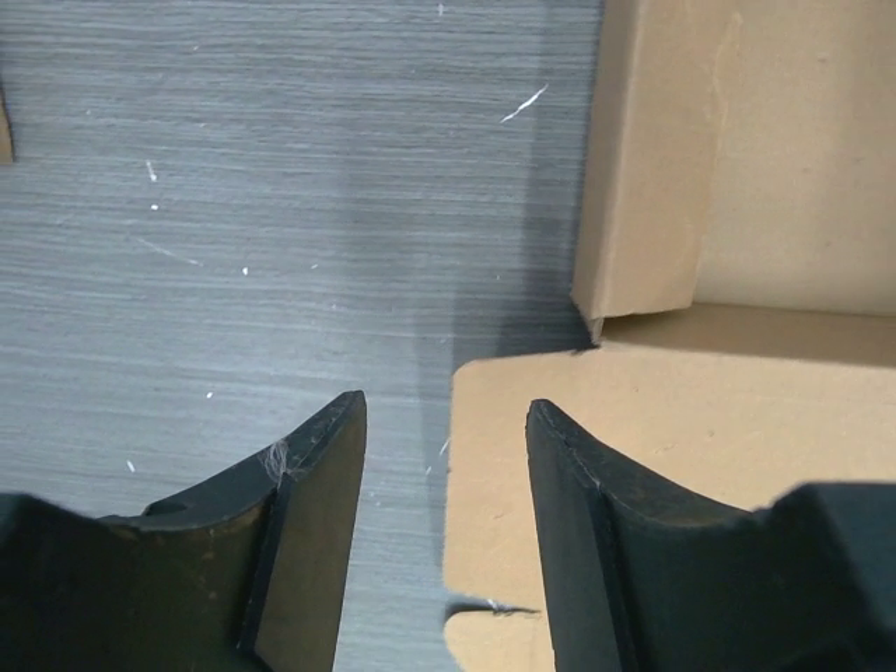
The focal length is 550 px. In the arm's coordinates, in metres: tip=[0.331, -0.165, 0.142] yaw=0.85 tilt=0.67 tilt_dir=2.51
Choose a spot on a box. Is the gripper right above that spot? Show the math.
Box: pixel (738, 202)
Spot straight below the gripper: (461, 318)
Error right in the picture: about 0.127 m
Error up in the picture: about 0.058 m
Picture right, in the arm's axes = (cos(yaw), sin(yaw)) = (cos(0.85), sin(0.85)) = (0.660, 0.751)
Picture up, in the arm's axes = (-sin(yaw), cos(yaw)) = (-0.751, 0.660)
Move = error right * picture right + error up * picture up = 0.127 * (0.660, 0.751) + 0.058 * (-0.751, 0.660) = (0.040, 0.134) m
Goal = tip + move = (0.331, -0.165) + (0.040, 0.134) = (0.371, -0.031) m
Length of the move = sqrt(0.040^2 + 0.134^2) = 0.140 m
Lined up (within 0.02 m)? 0.140 >= 0.02, so no
